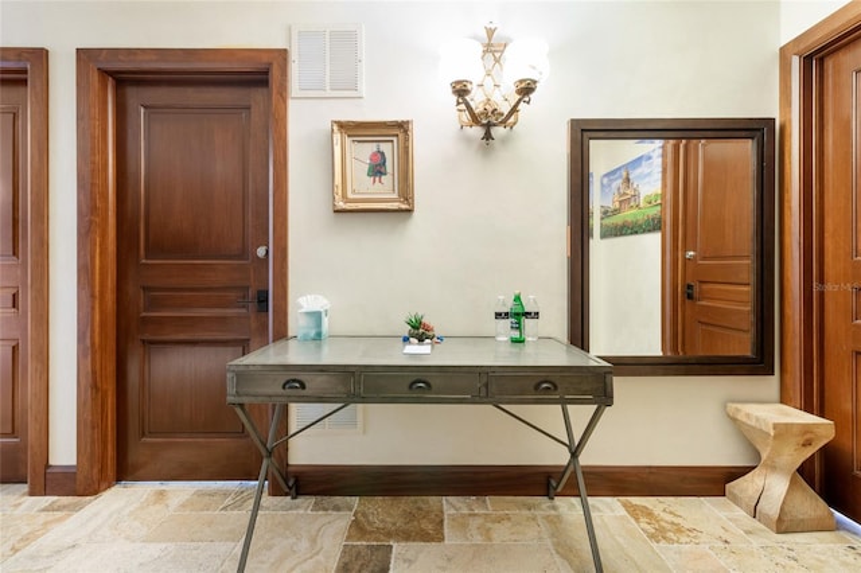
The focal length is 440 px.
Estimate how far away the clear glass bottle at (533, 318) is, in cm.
228.5
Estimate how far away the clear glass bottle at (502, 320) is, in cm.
228.9
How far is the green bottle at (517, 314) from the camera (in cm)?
217.0
